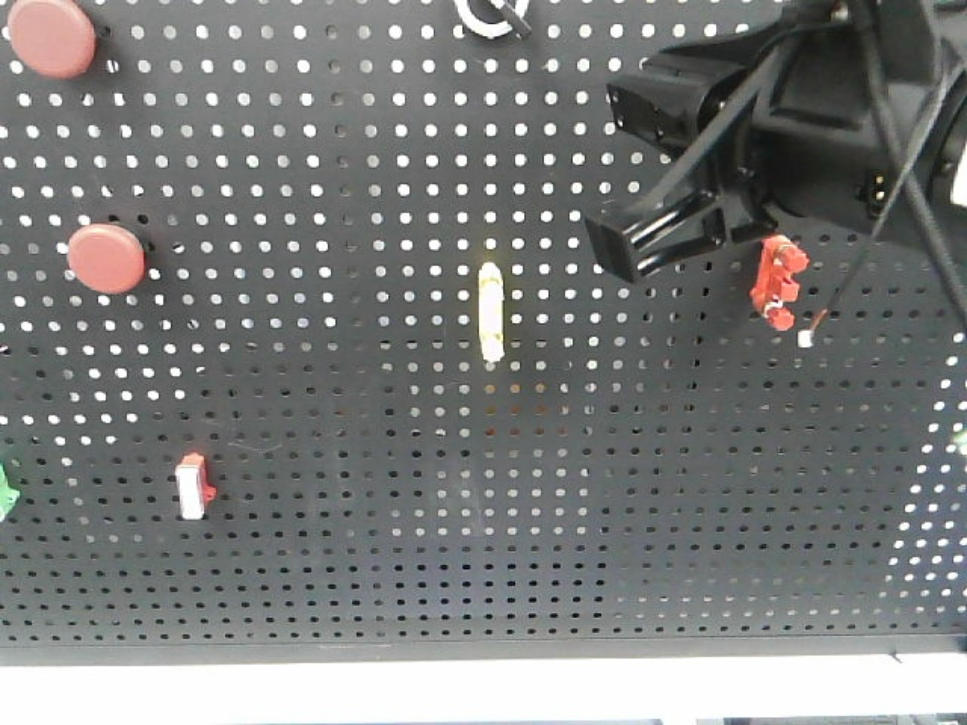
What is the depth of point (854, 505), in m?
0.503
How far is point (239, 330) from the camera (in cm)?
43.9
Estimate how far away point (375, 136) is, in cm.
39.3
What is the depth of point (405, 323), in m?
0.444
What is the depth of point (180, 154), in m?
0.395
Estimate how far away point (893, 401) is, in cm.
47.3
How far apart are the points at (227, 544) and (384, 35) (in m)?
0.345
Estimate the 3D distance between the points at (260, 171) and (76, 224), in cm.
10.7
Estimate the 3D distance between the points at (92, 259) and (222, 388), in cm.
10.6
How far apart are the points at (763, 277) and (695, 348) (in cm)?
6.0
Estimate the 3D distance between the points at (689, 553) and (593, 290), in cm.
21.2
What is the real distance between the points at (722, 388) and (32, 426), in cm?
43.3
